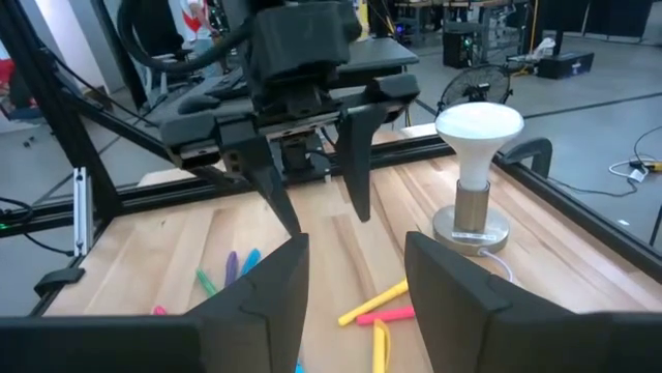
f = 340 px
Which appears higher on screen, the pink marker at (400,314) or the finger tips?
The finger tips.

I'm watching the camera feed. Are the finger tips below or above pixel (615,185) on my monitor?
Below.

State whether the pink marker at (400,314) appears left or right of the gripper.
Right.

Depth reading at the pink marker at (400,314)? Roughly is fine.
About 14 inches.

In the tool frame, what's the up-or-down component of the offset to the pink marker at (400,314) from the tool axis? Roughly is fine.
Down: 8 inches.

